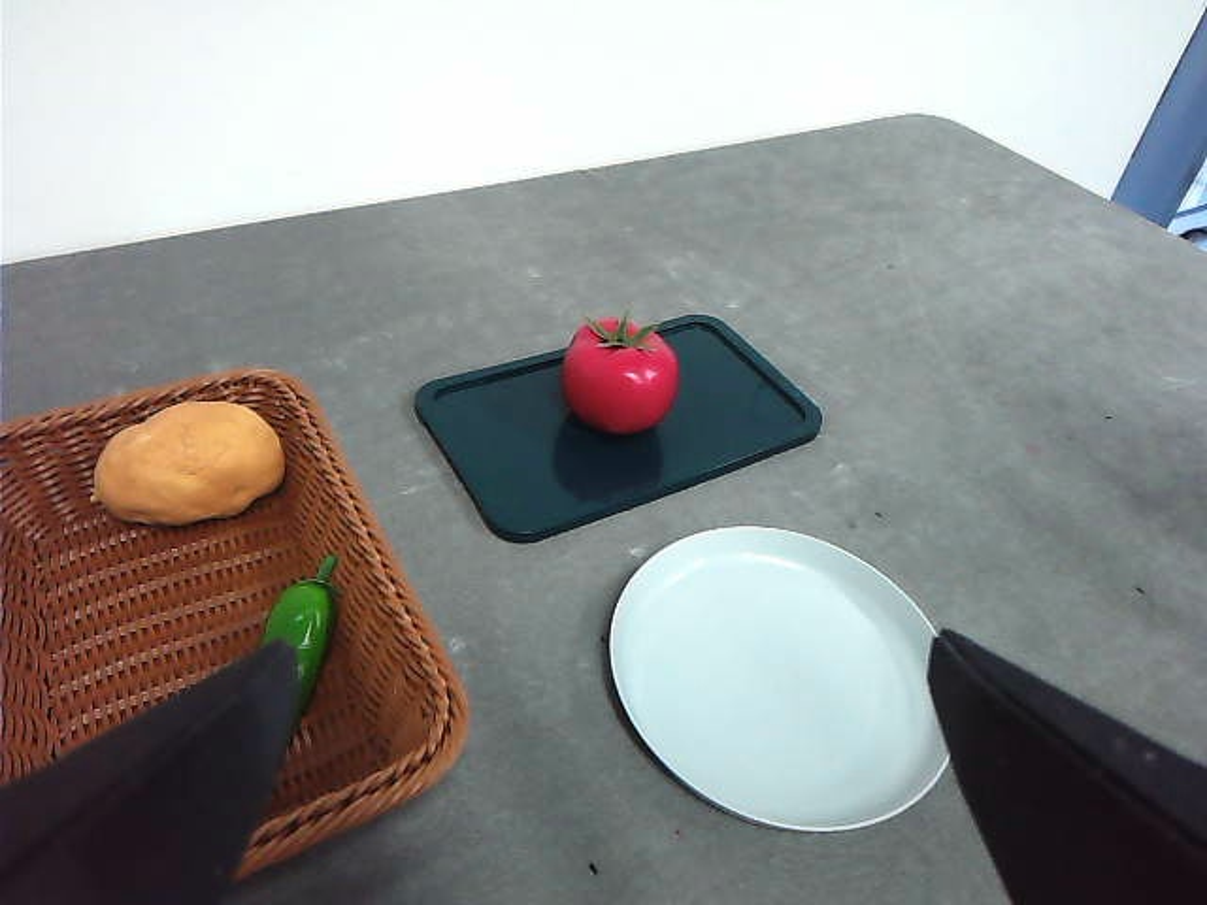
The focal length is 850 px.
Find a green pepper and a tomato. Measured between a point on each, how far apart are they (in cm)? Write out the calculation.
Green pepper: at (304, 613), depth ≈ 41.8 cm
Tomato: at (617, 368), depth ≈ 55.5 cm
Difference across the image ≈ 20.2 cm
Depth difference = 55.5 - 41.8 = 13.7 cm
Straight-line distance = √(difference across the image² + depth difference²) = √(20.2² + 13.7²) = 24.4 cm
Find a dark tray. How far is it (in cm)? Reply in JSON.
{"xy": [542, 476], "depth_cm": 56.2}
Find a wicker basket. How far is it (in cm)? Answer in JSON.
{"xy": [119, 613], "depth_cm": 44.6}
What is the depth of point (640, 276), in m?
0.770
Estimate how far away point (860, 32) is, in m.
1.006
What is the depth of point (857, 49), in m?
1.017
